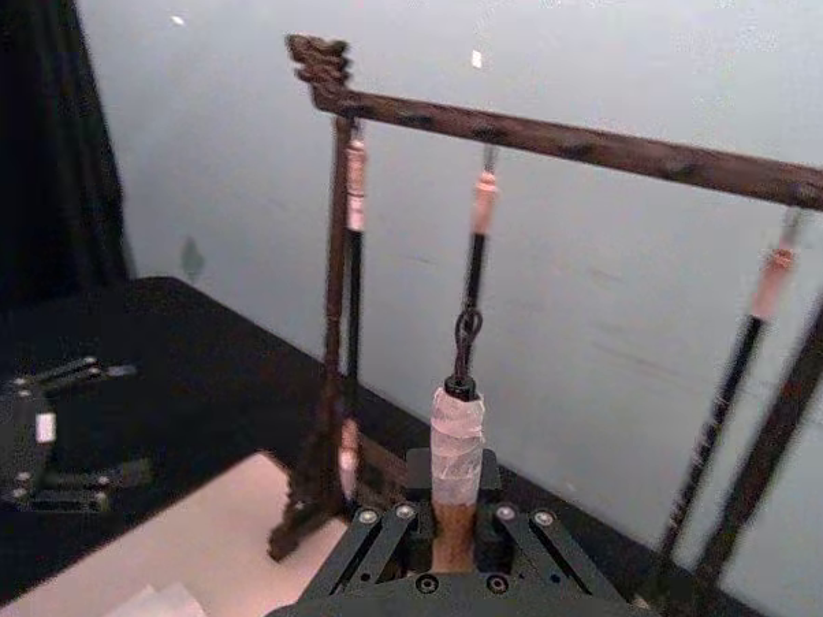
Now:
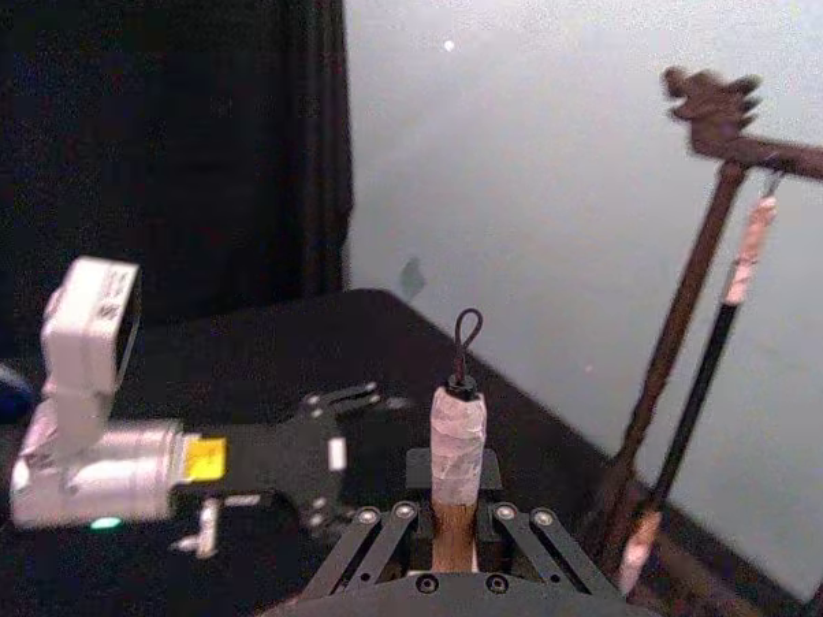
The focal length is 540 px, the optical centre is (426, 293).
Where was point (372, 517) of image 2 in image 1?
on the gripper
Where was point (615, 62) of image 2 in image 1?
[316, 33]
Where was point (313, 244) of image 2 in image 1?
[82, 237]
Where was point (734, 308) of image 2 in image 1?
[360, 235]
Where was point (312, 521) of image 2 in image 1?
[15, 494]
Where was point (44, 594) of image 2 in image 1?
out of view
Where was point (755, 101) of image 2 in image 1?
[344, 61]
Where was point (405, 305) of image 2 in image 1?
[189, 288]
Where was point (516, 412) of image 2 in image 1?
[292, 369]
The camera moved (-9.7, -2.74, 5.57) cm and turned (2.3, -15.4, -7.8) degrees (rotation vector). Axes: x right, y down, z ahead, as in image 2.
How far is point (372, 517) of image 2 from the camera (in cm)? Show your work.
In image 1: it moves with the camera, so can't triangulate
Depth: about 12.9 cm
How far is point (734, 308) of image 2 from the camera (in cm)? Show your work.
In image 1: (360, 235)
Lens distortion: small
Corrected for the turn = (360, 235) rotated by (-2.3, 15.4, 7.8) degrees = (513, 258)
Shift in x = 513 - 734 = -221 px
Pixels from centre = 513 - 426 = 87 px
Depth = (focal length * move right - pixels from centre * move ahead) / shift = (540 * (-9.7) - 87 * 5.57) / (-221) = (-5238 - 484.59) / (-221) = -5722.59 / (-221) = 25.9 cm
